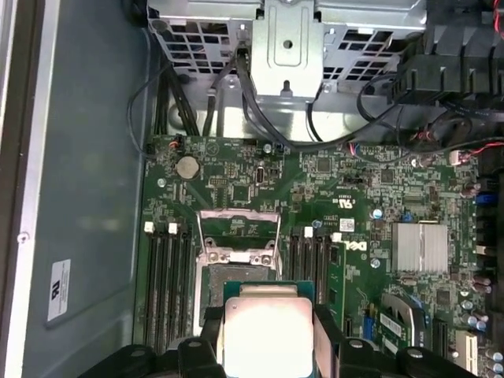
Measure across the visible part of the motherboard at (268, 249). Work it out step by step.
True size ≈ 30.5 cm
Endpoints: (139, 240), (481, 266)
Size in the image = √((481 − 139)² + (266 − 240)²) = 343 px
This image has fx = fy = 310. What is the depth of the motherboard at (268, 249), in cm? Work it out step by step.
Distance = focal length × true size / size in the image = 310 × 30.5 / 343 = 27.6 cm
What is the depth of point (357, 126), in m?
0.30
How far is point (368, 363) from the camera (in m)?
0.10
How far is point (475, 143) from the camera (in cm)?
28.0
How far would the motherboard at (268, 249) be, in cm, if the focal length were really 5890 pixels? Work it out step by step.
Distance = focal length × true size / size in the image = 5890 × 30.5 / 343 = 523.7 cm
